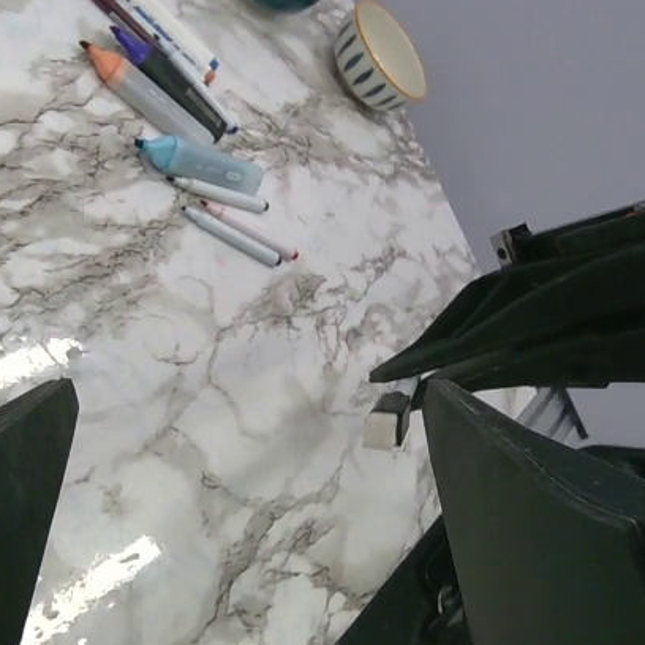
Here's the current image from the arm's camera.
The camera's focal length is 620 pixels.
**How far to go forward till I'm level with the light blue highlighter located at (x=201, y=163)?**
25.7 cm

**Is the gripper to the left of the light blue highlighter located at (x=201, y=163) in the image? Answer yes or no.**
No

